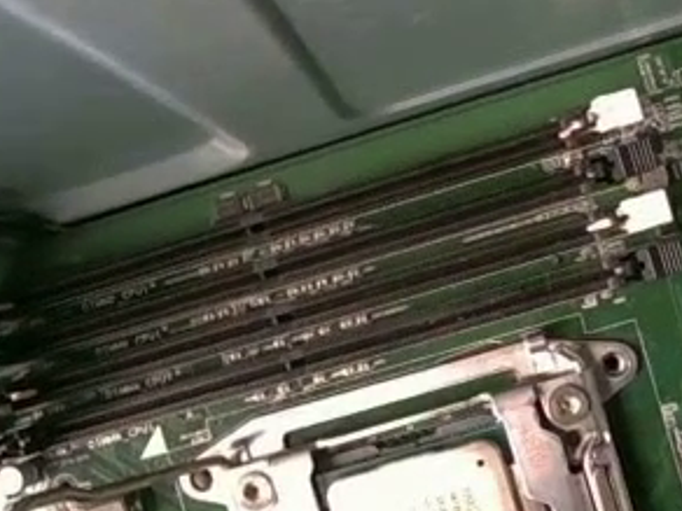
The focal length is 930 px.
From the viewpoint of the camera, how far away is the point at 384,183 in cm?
20.0

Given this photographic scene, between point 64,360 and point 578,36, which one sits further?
point 64,360

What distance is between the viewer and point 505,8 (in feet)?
0.487

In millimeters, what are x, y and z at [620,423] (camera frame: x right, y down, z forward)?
(60, 36, 194)

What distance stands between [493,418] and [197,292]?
0.071m

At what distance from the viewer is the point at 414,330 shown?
0.198 meters

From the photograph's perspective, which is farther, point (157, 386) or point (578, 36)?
point (157, 386)

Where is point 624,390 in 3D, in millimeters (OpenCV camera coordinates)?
(61, 29, 194)

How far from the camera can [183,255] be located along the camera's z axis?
20.8 cm

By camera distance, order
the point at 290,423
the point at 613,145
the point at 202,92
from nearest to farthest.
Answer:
1. the point at 202,92
2. the point at 613,145
3. the point at 290,423

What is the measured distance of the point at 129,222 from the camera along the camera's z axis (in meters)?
0.211

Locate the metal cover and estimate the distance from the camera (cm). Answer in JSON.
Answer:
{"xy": [580, 488], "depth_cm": 18.9}

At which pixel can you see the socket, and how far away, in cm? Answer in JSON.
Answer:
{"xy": [241, 488], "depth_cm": 19.9}

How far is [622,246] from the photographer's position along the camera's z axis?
18.9 centimetres

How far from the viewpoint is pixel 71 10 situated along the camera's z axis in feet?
0.343

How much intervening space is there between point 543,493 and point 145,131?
0.107 meters

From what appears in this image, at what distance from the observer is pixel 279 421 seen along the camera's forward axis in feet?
0.668

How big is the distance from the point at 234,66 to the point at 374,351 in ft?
0.272

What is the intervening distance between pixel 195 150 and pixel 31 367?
65 mm
